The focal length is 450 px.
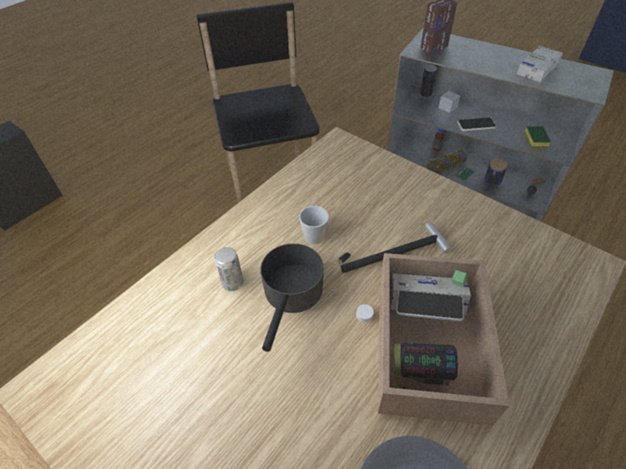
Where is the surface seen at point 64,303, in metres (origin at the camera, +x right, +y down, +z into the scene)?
(-1.085, 0.302, 1.986)

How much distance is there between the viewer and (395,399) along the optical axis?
977mm

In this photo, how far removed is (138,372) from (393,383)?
626 millimetres

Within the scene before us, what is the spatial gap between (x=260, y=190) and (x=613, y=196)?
1921 mm

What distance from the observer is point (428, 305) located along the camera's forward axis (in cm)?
112.2

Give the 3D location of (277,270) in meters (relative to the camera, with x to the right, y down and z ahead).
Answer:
(-0.103, 0.103, 1.322)

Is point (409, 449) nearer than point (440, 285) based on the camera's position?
Yes

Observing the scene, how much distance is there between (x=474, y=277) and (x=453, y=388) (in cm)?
30.3

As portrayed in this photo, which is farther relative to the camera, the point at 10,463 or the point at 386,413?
the point at 386,413

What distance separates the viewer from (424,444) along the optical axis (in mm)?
989

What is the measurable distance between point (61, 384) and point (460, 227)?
46.73 inches

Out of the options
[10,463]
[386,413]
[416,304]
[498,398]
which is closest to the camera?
[10,463]

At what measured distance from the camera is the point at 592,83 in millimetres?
1600

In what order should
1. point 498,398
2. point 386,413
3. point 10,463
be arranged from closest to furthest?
point 10,463, point 498,398, point 386,413

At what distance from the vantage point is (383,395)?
969 mm

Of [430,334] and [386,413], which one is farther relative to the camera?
[430,334]

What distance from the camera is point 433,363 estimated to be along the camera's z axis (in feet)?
3.270

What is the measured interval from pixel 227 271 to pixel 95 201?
5.046ft

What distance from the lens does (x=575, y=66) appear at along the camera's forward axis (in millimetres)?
1675

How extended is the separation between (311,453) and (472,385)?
413 millimetres

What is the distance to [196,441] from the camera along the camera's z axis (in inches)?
40.10

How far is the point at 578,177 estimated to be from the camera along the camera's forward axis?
2462 millimetres

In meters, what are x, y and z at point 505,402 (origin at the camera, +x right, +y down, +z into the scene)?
(0.399, 0.350, 0.944)
